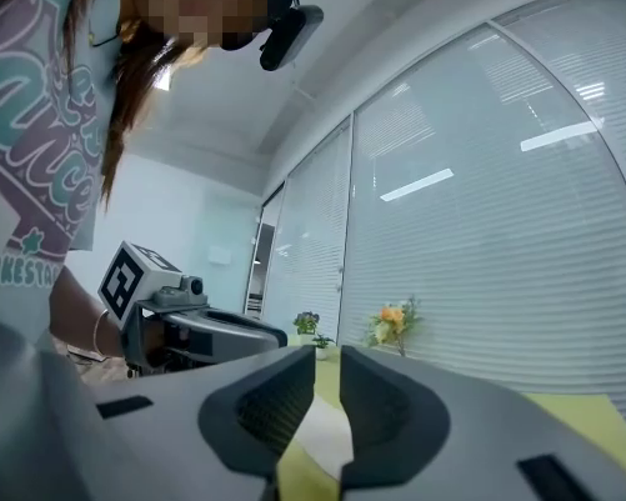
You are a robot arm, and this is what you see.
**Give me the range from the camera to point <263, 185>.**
approx. 302.4 cm

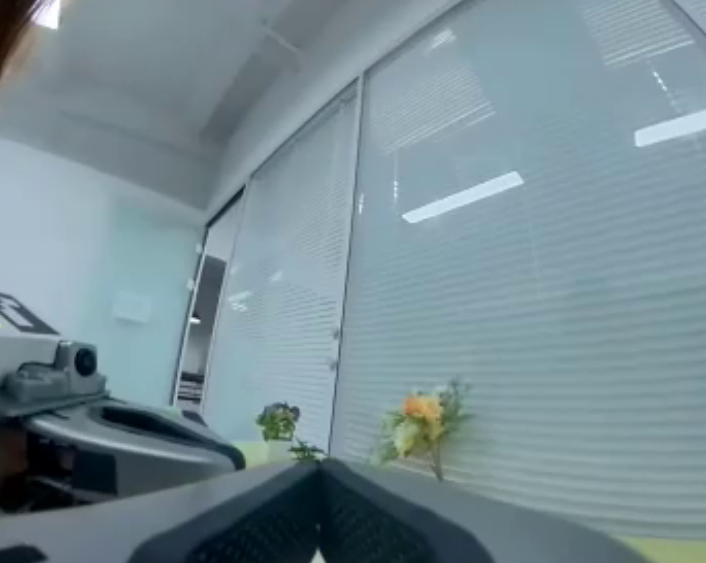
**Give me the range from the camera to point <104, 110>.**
approx. 223.3 cm

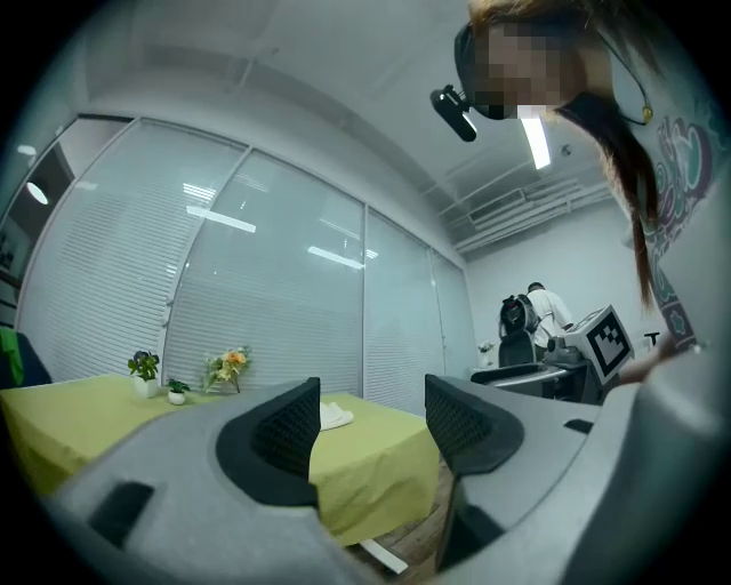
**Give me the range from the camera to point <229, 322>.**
approx. 67.6 cm

